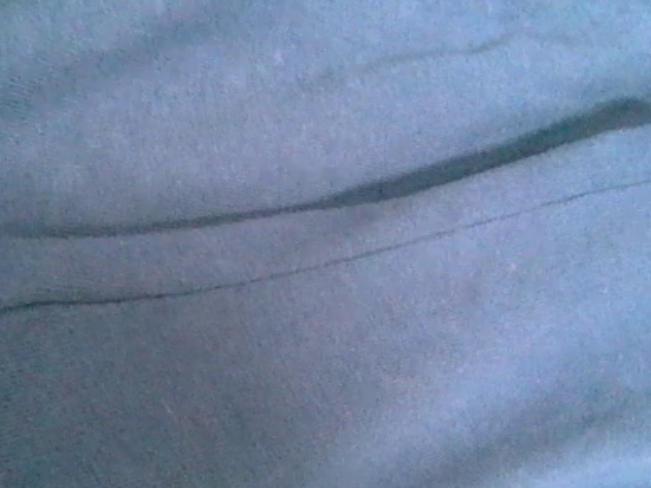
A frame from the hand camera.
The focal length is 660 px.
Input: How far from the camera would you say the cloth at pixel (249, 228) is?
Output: about 127 mm
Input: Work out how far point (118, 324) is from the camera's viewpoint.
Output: about 109 mm
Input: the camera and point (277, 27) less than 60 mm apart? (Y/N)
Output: N
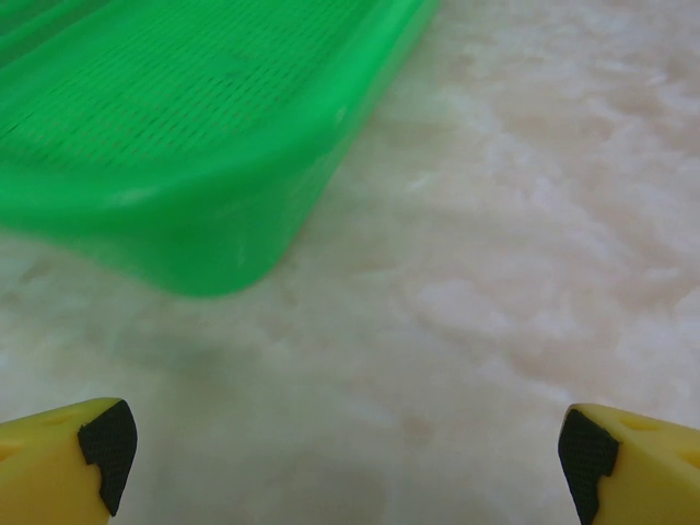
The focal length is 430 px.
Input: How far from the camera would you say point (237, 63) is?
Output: about 270 mm
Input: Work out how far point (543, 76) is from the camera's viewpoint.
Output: about 282 mm
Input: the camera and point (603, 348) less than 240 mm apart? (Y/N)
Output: Y
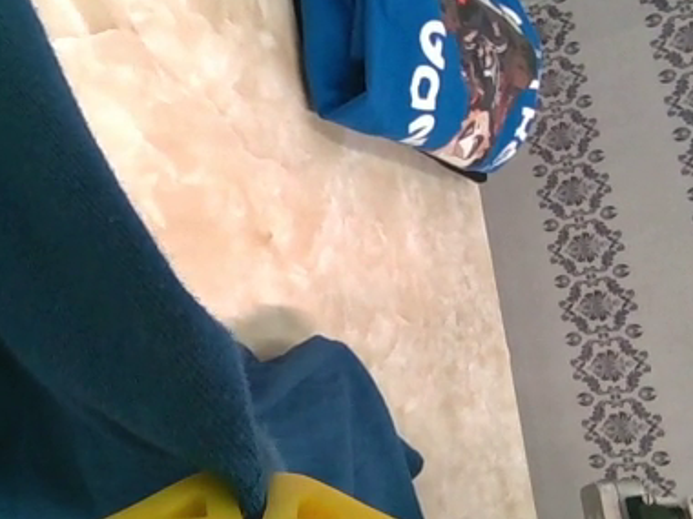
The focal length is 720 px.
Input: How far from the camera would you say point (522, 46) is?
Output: about 611 mm
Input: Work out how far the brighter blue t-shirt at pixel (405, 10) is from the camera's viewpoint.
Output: about 455 mm
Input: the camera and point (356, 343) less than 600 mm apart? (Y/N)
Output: Y
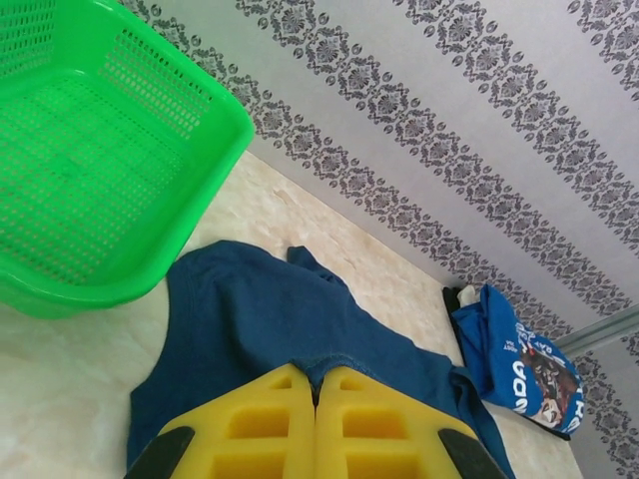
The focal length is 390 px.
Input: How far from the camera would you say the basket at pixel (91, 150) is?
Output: about 435 mm
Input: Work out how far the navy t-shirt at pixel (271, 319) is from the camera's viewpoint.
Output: about 439 mm
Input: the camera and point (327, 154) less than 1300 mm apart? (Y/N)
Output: Y
